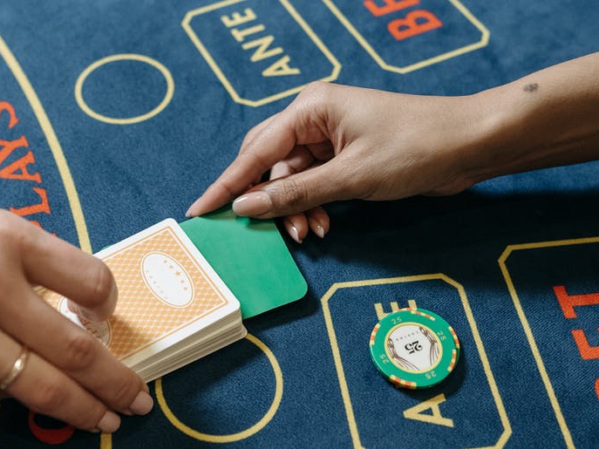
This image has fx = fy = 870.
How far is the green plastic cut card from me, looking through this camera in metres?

0.404 m

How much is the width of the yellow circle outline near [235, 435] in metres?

0.048 m

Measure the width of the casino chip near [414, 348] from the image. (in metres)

0.038 m

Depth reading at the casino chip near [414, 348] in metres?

0.373 m

